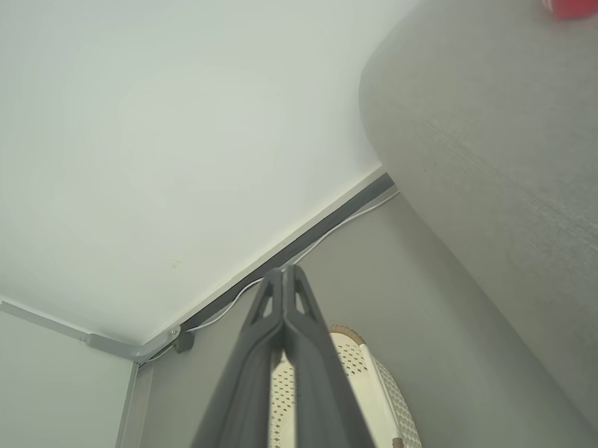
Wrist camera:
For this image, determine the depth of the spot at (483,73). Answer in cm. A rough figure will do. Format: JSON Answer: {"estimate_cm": 26}
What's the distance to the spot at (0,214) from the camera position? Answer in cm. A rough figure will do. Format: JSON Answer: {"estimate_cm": 64}
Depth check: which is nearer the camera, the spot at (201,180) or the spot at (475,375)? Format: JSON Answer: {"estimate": "spot at (475,375)"}
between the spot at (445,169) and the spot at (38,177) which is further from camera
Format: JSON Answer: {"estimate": "spot at (38,177)"}
